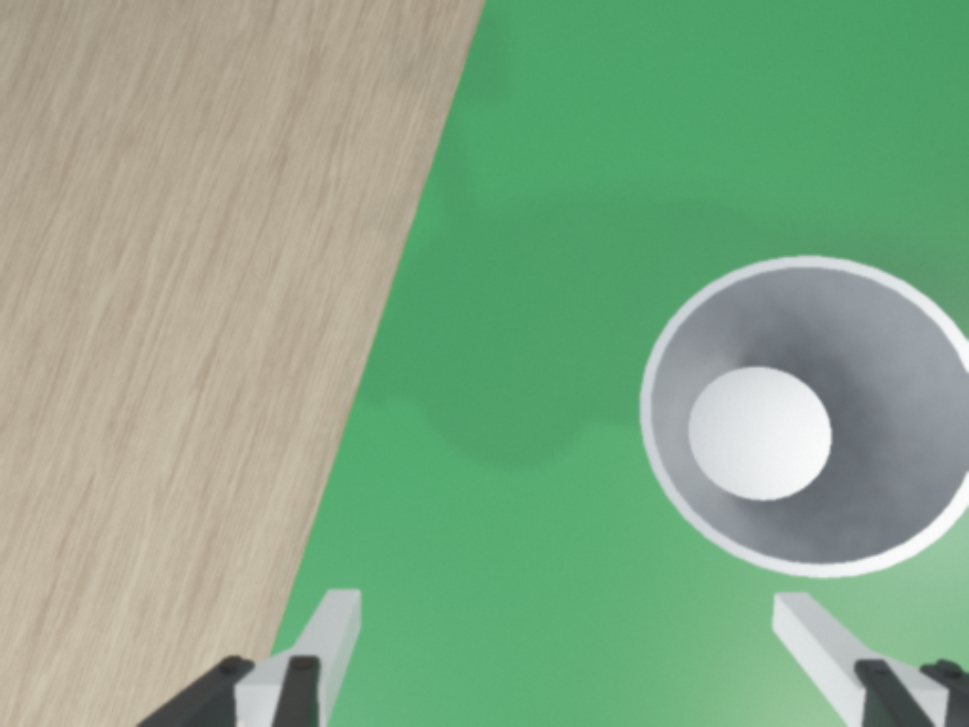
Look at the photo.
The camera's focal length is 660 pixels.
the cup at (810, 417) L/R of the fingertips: right
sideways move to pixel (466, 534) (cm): left by 3.1
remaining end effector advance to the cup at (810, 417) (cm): 10.8
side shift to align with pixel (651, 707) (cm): right by 4.9
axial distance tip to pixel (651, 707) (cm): 9.1
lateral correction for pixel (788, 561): right
